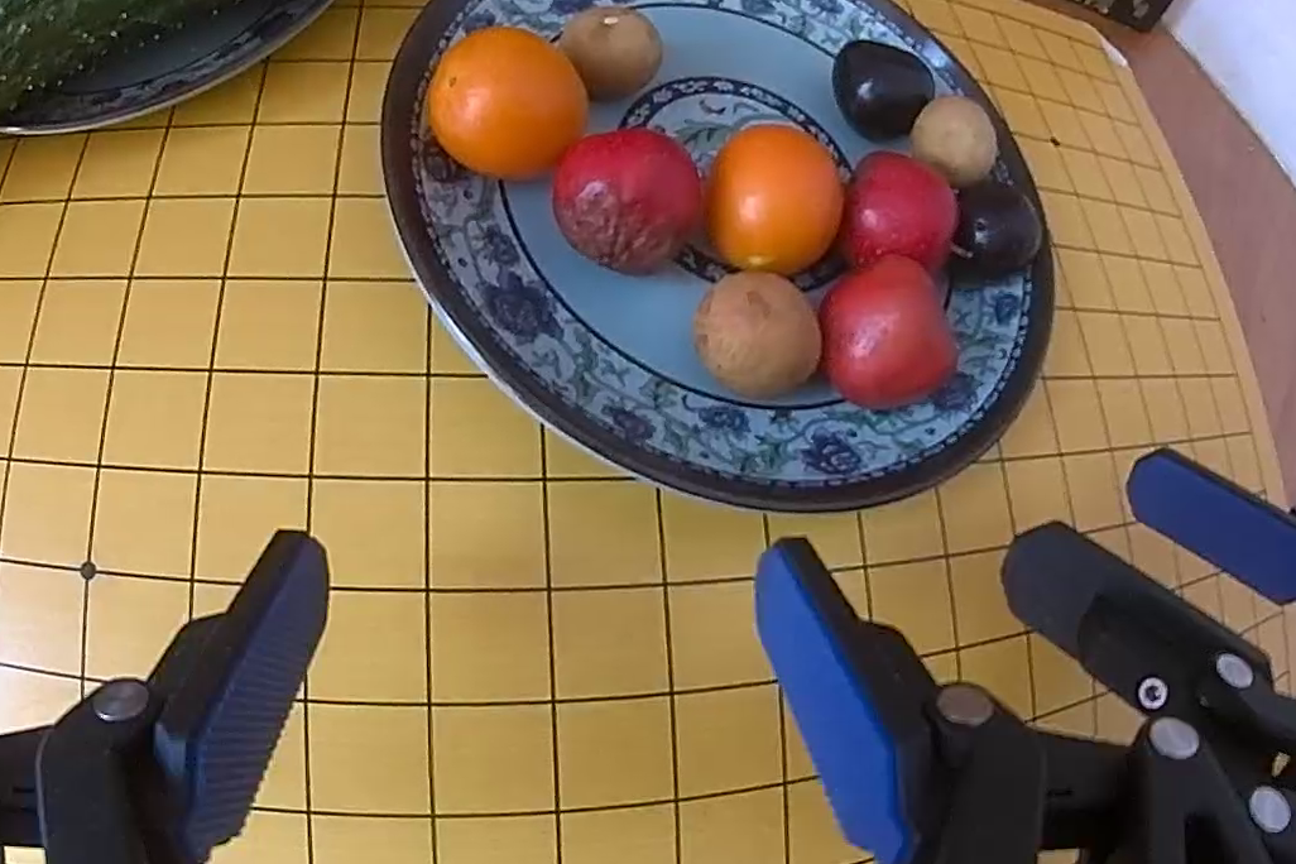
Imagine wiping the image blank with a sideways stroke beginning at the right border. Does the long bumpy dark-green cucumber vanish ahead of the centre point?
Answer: no
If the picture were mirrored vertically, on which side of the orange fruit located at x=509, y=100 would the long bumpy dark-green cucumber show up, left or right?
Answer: left
